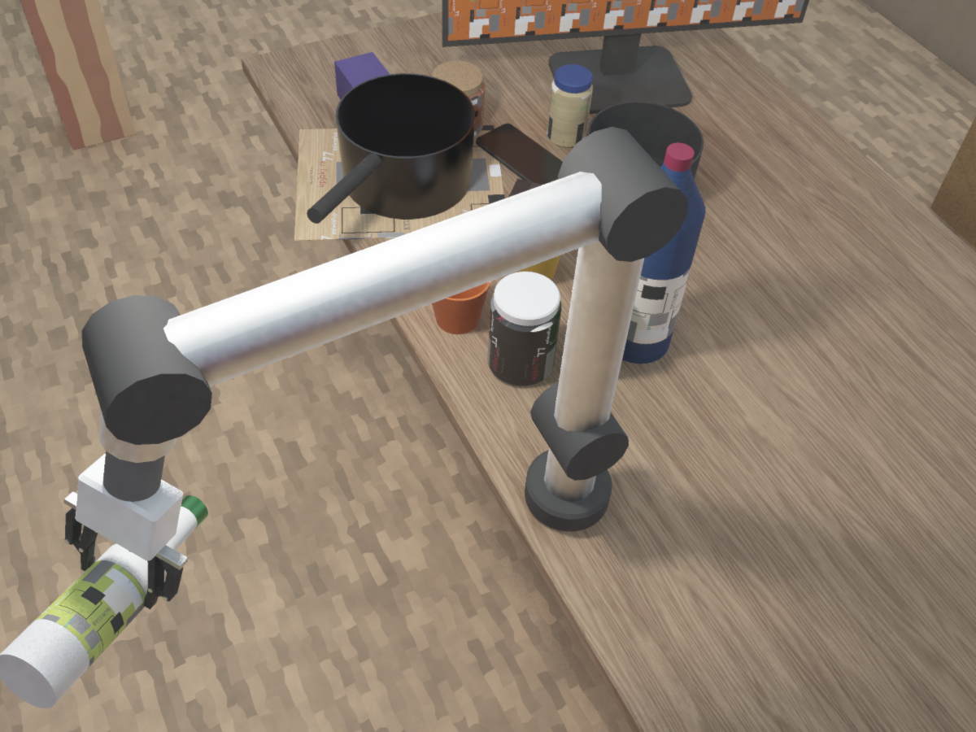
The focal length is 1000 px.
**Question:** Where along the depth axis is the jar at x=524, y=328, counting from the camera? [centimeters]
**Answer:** Approx. 119.2 centimeters.

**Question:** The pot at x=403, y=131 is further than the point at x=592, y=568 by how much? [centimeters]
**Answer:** Approx. 46.2 centimeters.

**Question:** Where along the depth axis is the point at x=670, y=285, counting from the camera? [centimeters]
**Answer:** Approx. 120.2 centimeters.

